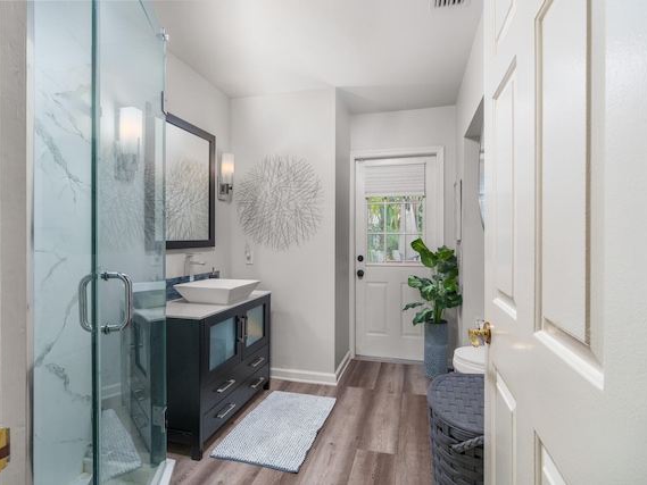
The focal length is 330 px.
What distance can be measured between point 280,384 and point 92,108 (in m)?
2.42

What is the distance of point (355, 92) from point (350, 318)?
2.14m

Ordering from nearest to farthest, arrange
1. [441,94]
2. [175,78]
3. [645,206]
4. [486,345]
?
[645,206] < [486,345] < [175,78] < [441,94]

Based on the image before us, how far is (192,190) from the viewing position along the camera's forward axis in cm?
252

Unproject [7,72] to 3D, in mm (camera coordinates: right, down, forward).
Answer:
(-462, -250, 503)

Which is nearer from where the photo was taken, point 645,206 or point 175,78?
point 645,206

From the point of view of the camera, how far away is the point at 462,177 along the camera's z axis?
2699mm

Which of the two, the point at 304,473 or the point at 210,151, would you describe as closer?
the point at 304,473

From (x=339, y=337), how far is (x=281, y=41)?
2.37m

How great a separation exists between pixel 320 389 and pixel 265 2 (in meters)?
2.69

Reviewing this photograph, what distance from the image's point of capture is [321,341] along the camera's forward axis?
9.37ft

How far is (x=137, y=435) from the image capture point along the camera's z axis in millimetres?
1438

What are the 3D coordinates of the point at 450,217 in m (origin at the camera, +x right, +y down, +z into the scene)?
(1.22, -0.24, 3.12)

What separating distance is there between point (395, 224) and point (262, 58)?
1.88 metres

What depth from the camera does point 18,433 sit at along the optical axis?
519 mm

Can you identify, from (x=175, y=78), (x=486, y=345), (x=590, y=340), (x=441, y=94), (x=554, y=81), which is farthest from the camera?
(x=441, y=94)

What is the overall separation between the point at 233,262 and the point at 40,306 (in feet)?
6.47

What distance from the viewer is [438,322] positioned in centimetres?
289

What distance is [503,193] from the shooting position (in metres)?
0.83

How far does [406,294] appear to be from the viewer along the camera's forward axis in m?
3.29

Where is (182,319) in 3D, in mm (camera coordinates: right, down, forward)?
(-802, 442, 1924)

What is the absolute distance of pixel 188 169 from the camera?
2476 millimetres

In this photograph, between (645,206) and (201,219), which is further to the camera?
(201,219)
